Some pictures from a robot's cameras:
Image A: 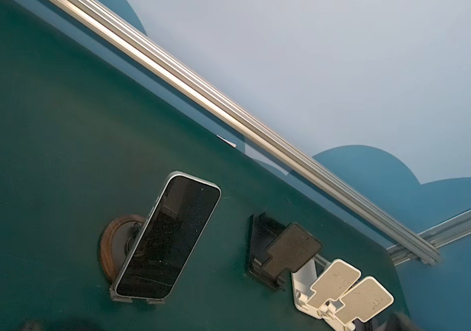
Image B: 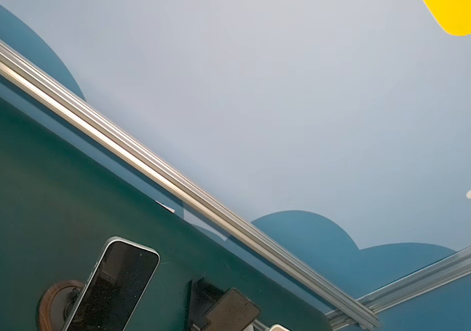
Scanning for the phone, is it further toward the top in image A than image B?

yes

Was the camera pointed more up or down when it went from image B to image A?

down

